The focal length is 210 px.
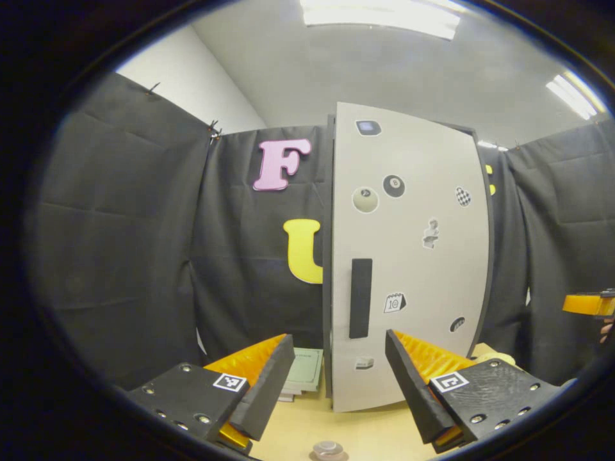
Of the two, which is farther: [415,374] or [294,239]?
[294,239]

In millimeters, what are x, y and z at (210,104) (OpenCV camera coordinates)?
(-918, -1247, 1325)

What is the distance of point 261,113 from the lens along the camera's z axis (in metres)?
2.311

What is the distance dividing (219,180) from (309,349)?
3.391ft

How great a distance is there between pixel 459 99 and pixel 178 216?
8.743 feet

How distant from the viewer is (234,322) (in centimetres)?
87.8

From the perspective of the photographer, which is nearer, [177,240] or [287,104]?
[177,240]

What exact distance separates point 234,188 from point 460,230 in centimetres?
99.6

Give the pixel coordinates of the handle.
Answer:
[360, 298]

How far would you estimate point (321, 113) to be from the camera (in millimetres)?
2187

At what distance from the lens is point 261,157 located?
3.346ft

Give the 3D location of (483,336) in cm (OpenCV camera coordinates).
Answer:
(92.5, 66.7, 64.7)

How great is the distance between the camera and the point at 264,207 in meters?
0.959

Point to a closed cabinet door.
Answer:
(408,256)

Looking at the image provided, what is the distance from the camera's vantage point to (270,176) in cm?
99.1

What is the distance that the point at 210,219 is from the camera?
0.976 m

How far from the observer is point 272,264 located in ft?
2.946

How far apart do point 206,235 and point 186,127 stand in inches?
29.57

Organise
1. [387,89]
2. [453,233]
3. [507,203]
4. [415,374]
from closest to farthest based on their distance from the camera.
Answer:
[415,374]
[453,233]
[507,203]
[387,89]
